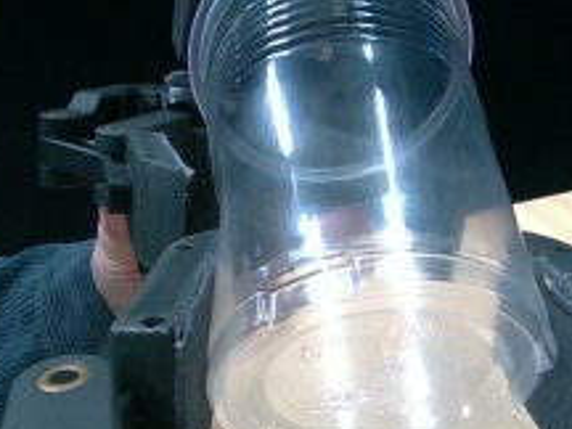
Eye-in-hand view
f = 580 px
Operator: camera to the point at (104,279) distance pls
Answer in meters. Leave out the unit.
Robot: 0.255
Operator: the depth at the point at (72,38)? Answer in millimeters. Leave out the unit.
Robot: 1005
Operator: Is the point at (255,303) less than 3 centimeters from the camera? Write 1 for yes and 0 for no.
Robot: 0
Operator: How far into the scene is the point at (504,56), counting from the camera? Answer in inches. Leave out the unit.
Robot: 45.6
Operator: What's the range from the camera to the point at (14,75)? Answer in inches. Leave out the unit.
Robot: 39.6
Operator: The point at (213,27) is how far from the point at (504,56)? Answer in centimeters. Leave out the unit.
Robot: 116.5
